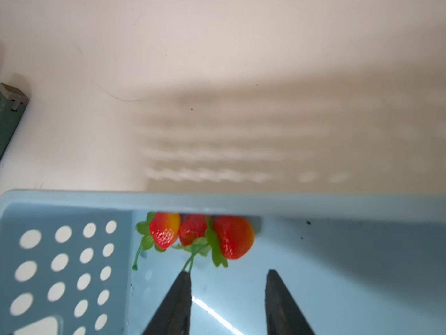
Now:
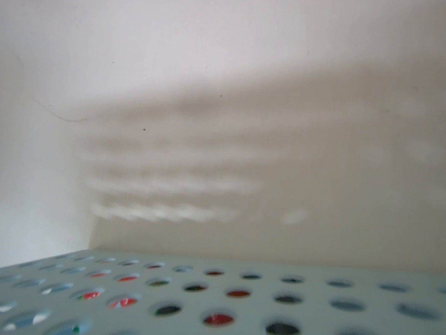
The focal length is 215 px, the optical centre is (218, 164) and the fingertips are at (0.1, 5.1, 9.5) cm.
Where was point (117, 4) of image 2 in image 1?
[171, 9]
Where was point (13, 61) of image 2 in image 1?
[74, 51]
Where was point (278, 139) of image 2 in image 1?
[301, 120]
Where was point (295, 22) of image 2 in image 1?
[317, 32]
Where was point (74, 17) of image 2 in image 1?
[132, 16]
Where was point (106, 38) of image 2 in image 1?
[159, 36]
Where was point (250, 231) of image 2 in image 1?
[277, 188]
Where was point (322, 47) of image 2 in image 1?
[338, 52]
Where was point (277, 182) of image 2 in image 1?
[299, 152]
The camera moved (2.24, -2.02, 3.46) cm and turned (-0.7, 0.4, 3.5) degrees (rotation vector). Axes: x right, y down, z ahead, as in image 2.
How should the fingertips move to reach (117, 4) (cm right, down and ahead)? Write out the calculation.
In image 1: (171, 9)
Lens distortion: small
With the camera's turn undone = (171, 9) rotated by (0.7, -0.4, -3.5) degrees = (159, 8)
Disparity in x = 159 - 117 = 42 px
Pixels from centre = 159 - 218 = -59 px
Depth = (focal length * move right - pixels from centre * move ahead) / disparity = (215 * 2.24 - (-59) * 3.46) / 42 = (481.6 - (-204.14)) / 42 = 685.74 / 42 = 16.3 cm
Right of the camera: about -7.7 cm
Down from the camera: about -11.3 cm
From the fingertips = (right, down, depth) - fingertips = (-7.7, -11.3, 16.3) - (0.1, 5.1, 9.5) = (-7.8, -16.4, 6.8) cm
Between the fingers? no
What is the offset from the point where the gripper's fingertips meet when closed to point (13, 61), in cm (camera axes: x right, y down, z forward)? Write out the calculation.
In image 1: (74, 51)
Lens distortion: small
With the camera's turn undone = (74, 51) rotated by (0.7, -0.4, -3.5) degrees = (64, 56)
Disparity in x = 64 - 13 = 51 px
Pixels from centre = 64 - 218 = -154 px
Depth = (focal length * move right - pixels from centre * move ahead) / disparity = (215 * 2.24 - (-154) * 3.46) / 51 = (481.6 - (-532.84)) / 51 = 1014.44 / 51 = 19.9 cm
Right of the camera: about -19.1 cm
Down from the camera: about -8.9 cm
From the fingertips = (right, down, depth) - fingertips = (-19.1, -8.9, 19.9) - (0.1, 5.1, 9.5) = (-19.2, -14.0, 10.4) cm
Between the fingers? no
